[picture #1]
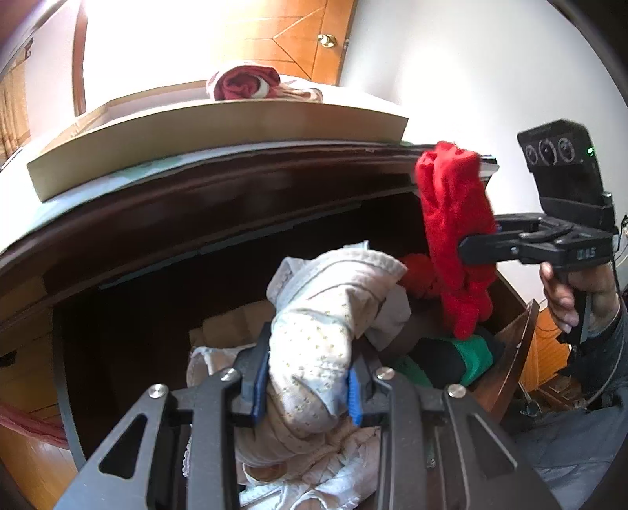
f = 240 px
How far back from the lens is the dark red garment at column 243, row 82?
Looks like 16.6 cm.
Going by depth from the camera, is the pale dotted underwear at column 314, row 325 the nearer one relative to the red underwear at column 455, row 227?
Yes.
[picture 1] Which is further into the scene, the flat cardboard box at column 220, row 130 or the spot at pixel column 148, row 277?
The spot at pixel column 148, row 277.
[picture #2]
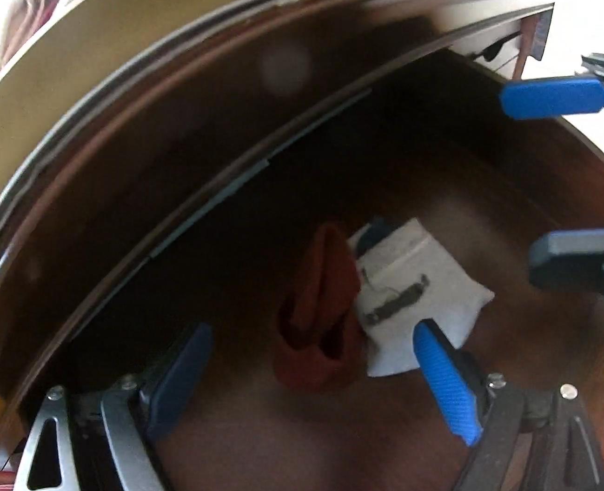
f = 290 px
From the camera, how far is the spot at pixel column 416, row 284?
About 13.3 cm from the camera.
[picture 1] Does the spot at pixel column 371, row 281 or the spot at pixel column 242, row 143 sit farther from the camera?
The spot at pixel column 242, row 143, it's more distant.
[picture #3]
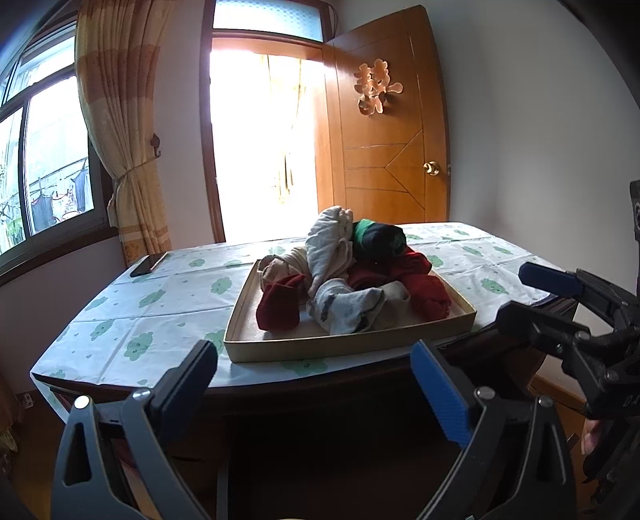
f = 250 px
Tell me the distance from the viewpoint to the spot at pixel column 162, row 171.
Roughly 93.7 cm.
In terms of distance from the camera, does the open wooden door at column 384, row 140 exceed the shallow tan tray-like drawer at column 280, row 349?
Yes.
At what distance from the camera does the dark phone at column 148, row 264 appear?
The depth is 57.6 cm.
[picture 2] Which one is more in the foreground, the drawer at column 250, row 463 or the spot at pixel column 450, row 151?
The drawer at column 250, row 463, I think.
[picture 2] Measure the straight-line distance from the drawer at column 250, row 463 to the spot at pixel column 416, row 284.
roughly 13.0 cm
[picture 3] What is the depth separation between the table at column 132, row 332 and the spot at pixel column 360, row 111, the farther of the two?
79.5 cm.
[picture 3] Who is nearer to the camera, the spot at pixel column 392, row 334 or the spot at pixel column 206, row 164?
the spot at pixel column 392, row 334
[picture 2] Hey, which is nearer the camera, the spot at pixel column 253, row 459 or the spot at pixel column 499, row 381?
The spot at pixel column 499, row 381, I think.
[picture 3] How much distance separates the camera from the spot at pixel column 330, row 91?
It's roughly 120.3 cm from the lens.
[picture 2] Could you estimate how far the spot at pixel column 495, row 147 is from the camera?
14.7 cm, roughly.
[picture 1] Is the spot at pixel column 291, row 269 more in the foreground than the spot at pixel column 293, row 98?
Yes.
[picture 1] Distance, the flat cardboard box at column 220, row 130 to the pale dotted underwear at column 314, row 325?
About 11.9 cm.
